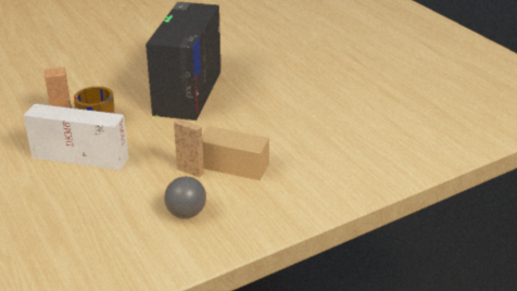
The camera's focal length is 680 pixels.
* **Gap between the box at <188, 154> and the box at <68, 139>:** 0.061 m
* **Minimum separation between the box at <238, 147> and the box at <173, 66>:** 0.071 m
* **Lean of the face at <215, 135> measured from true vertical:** 90 degrees
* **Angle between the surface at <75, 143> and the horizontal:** 90 degrees
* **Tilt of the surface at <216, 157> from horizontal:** 90 degrees
